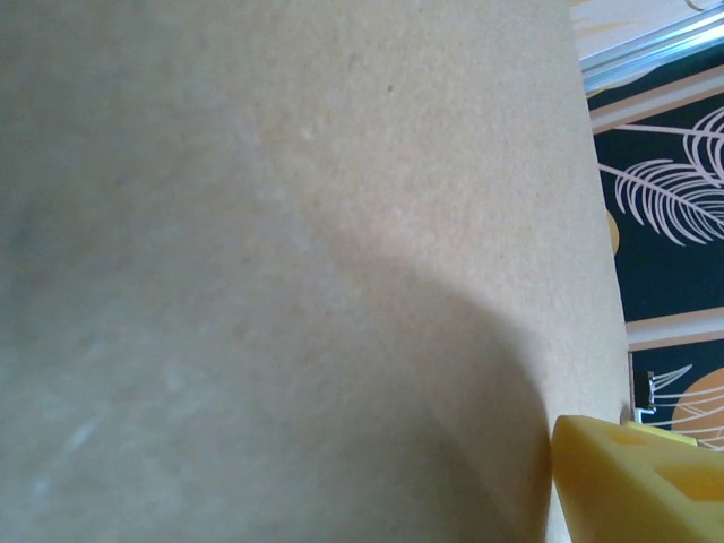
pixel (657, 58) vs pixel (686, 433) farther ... pixel (657, 58)
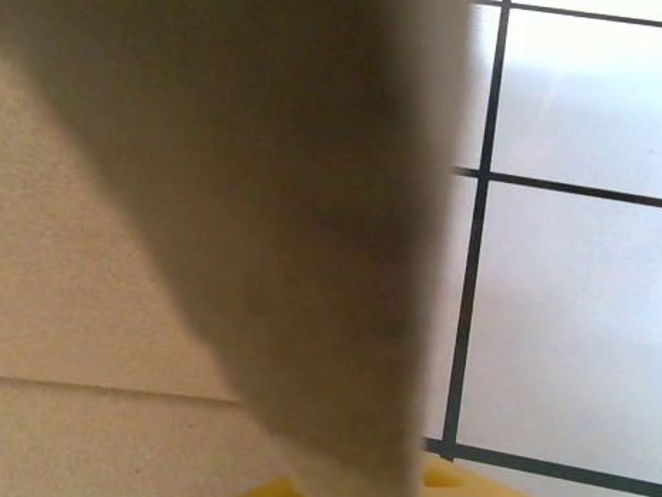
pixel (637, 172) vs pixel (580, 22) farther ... pixel (580, 22)
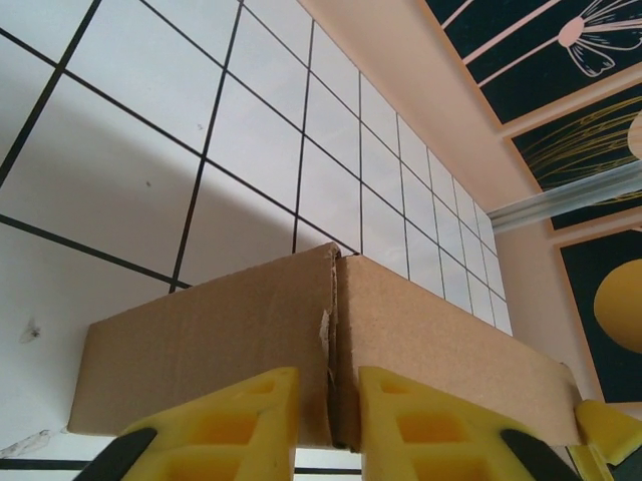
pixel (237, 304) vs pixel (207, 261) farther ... pixel (207, 261)
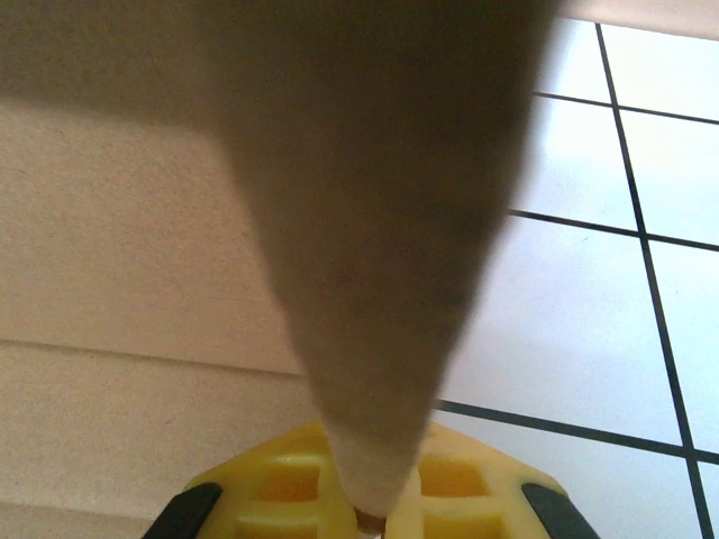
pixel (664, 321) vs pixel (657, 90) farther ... pixel (657, 90)
